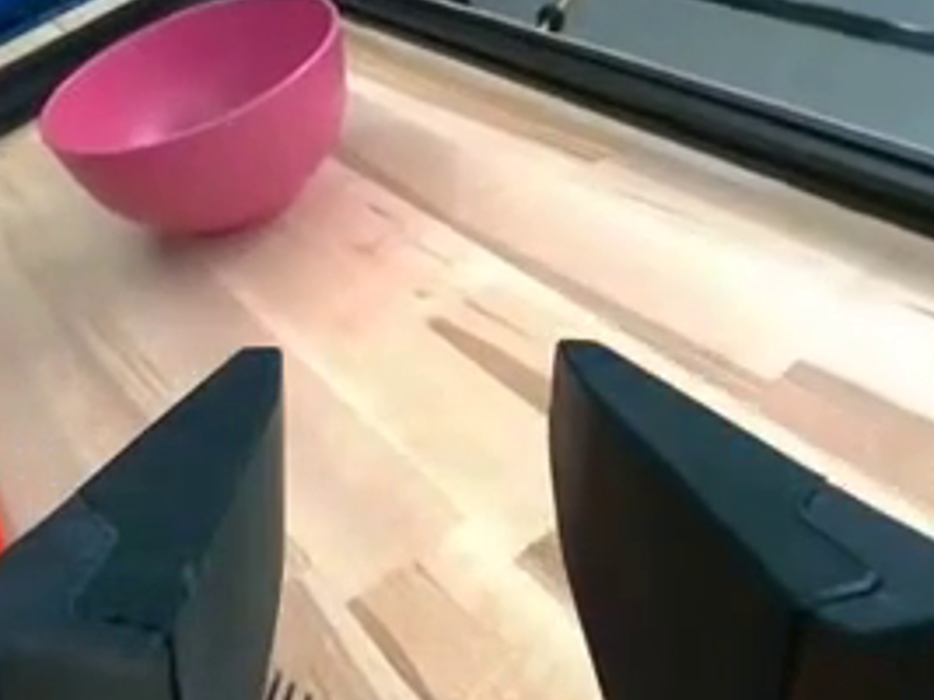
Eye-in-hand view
answer left or right: which way must the pink bowl at column 162, row 99 move to be horizontally centred in the image? -> right
Is the measured width of the pink bowl at column 162, row 99 below 210mm? (Y/N) -> Y
